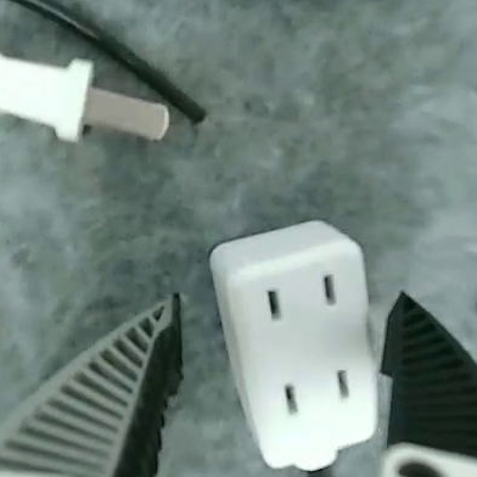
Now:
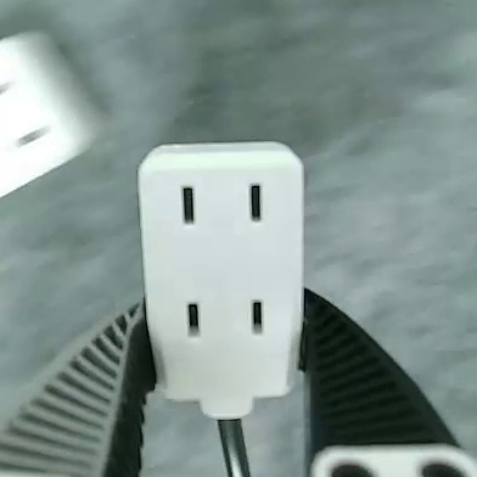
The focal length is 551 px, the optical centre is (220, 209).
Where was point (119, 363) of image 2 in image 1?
on the gripper
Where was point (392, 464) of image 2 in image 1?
on the gripper
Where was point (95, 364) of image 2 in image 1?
on the gripper
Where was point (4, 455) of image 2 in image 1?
on the gripper
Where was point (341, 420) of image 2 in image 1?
on the gripper
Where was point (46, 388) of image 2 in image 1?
on the gripper
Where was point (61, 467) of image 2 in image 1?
on the gripper
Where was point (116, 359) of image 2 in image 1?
on the gripper
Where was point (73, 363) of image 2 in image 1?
on the gripper
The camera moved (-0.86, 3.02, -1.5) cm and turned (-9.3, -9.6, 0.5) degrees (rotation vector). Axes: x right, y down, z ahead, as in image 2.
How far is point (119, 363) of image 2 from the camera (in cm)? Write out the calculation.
Same point in image 1: it moves with the camera, so can't triangulate
Estimated depth ~ 9.7 cm
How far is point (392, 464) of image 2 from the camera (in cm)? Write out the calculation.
Same point in image 1: it moves with the camera, so can't triangulate
Estimated depth ~ 7.3 cm
